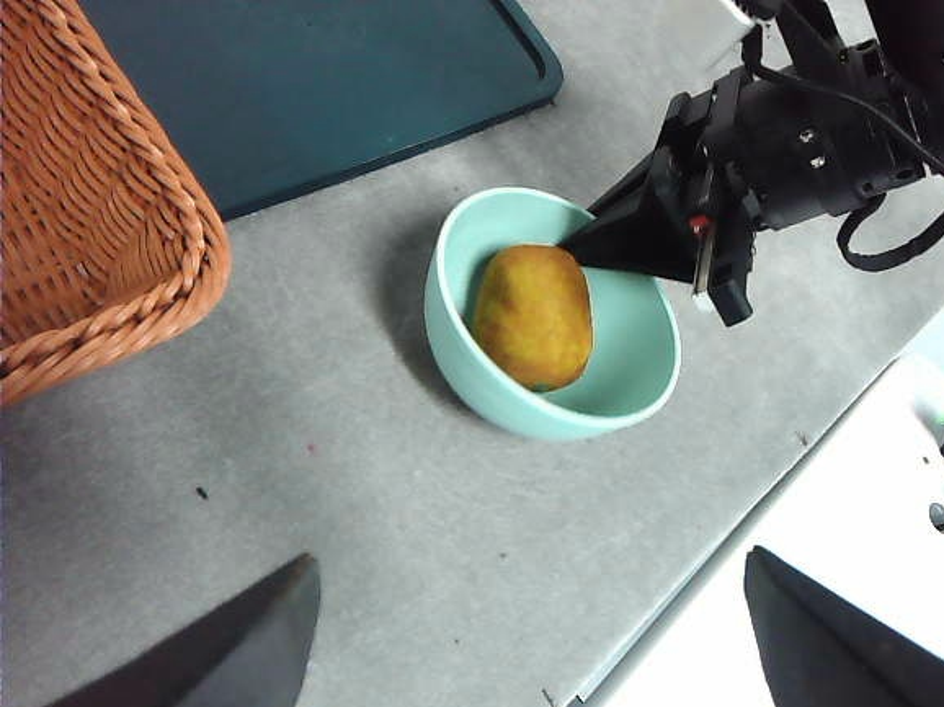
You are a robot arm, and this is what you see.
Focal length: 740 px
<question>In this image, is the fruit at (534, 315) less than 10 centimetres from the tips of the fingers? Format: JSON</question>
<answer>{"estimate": false}</answer>
